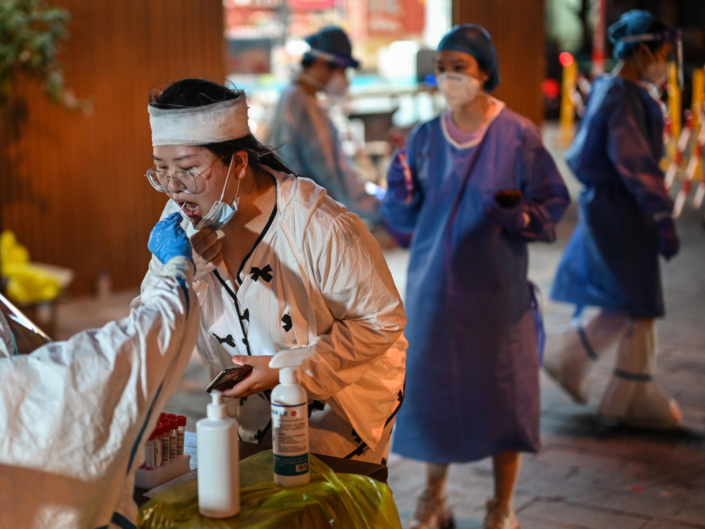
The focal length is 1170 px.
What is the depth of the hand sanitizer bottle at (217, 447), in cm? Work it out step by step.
Opposite edges: (216, 390), (219, 518)
Real size ≈ 21.8 cm
Size in pixels = √((219 − 216)² + (518 − 390)²) = 128 px
Distance from the camera = focal length × real size ÷ size in pixels = 1170 × 21.8 ÷ 128 = 199.3 cm
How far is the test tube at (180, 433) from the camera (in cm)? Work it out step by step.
Opposite edges: (181, 415), (181, 455)
Real size ≈ 7.6 cm
Size in pixels = 455 − 415 = 40 px
Distance from the camera = focal length × real size ÷ size in pixels = 1170 × 7.6 ÷ 40 = 222.3 cm
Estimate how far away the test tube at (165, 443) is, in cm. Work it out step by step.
Opposite edges: (165, 422), (164, 464)
Real size ≈ 7.6 cm
Size in pixels = √((165 − 164)² + (464 − 422)²) = 42 px
Distance from the camera = focal length × real size ÷ size in pixels = 1170 × 7.6 ÷ 42 = 211.7 cm
